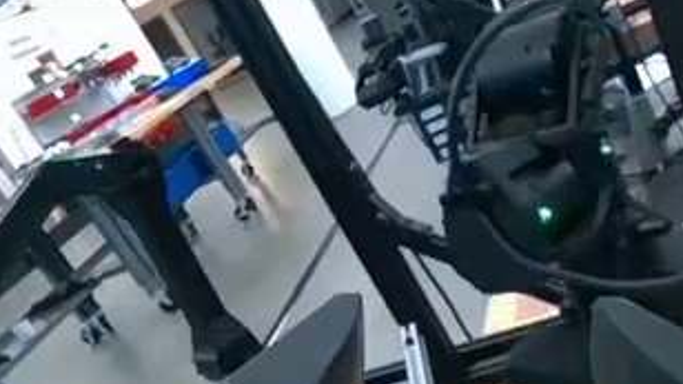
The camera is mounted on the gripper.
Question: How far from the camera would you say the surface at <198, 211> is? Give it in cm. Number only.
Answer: 549.3

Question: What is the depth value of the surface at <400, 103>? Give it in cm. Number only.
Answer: 215.6

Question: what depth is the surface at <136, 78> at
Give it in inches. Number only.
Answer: 219.8

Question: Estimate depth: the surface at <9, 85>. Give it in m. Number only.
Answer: 5.316

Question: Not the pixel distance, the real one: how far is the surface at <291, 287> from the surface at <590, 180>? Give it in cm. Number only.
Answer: 340.7

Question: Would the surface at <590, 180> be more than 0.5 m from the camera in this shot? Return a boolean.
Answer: false

